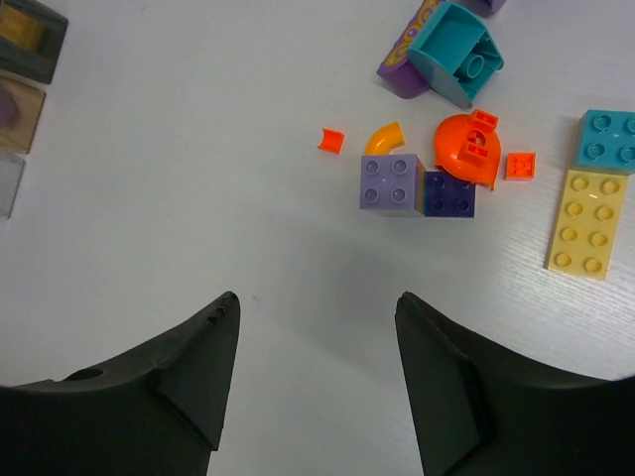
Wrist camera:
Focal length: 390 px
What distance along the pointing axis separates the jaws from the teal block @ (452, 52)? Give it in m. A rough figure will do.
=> 0.15
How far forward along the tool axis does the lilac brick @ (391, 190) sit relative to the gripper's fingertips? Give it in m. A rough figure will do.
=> 0.08
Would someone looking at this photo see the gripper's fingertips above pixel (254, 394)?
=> yes
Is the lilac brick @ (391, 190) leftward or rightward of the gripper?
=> right
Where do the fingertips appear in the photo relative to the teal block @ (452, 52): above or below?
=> below
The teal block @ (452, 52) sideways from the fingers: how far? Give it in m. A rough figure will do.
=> 0.08 right
